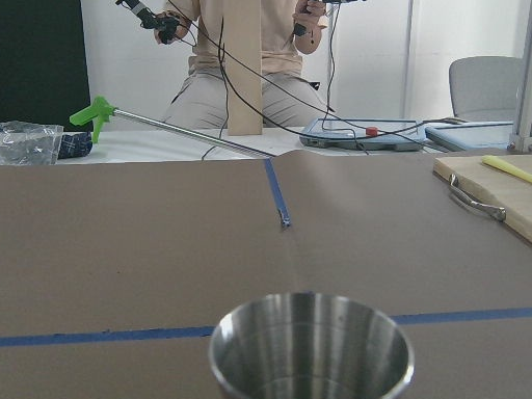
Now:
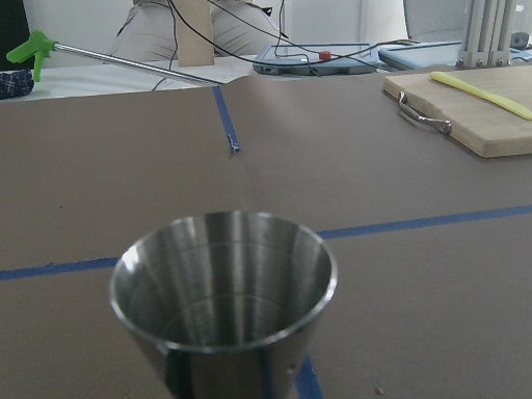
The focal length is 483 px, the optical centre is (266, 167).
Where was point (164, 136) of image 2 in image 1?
[217, 207]
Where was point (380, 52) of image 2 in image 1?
[427, 130]
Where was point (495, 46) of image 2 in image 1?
out of view
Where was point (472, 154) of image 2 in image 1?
[528, 243]
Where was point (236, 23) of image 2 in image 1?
[284, 96]
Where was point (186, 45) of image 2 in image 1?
[236, 114]
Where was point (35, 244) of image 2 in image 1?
[93, 309]
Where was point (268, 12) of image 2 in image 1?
[316, 87]
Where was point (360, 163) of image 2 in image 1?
[412, 246]
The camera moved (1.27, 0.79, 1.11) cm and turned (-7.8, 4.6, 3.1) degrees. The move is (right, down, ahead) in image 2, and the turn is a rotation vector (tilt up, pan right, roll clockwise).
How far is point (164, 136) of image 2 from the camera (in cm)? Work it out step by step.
Same point in image 1: (217, 207)
Lens distortion: small
Without the rotation = (217, 207) rotated by (7.8, -4.6, -3.1) degrees = (178, 145)
Shift in x = 178 - 164 = 14 px
Pixels from centre = 178 - 266 = -88 px
Depth = (focal length × move right - pixels from centre × move ahead) / shift = (483 × 1.27 - (-88) × 1.11) / 14 = (613.41 - (-97.68)) / 14 = 711.09 / 14 = 50.8 cm
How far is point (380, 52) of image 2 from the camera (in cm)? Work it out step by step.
Same point in image 1: (427, 130)
Lens distortion: small
Without the rotation = (427, 130) rotated by (7.8, -4.6, -3.1) degrees = (384, 57)
Shift in y = 57 - 52 = 5 px, too small to triangulate
Depth by eye ≈ 121.0 cm
